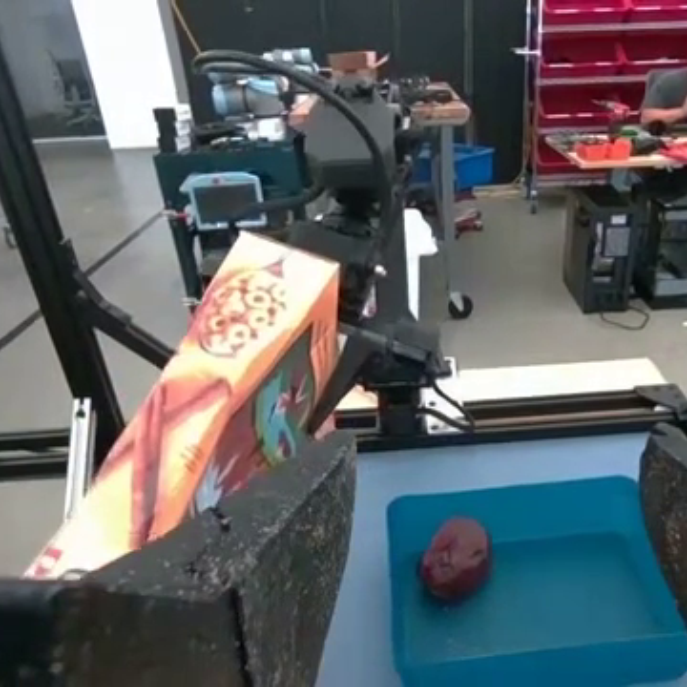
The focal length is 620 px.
[request] Moving the dark-red fruit at <455, 565> horizontally to reach the blue tray at <569, 621>: right or left?
[reply] Right.
[request] Is the dark-red fruit at <455, 565> wider than 1 in in width? Write 1 for yes and 0 for no.
[reply] 1
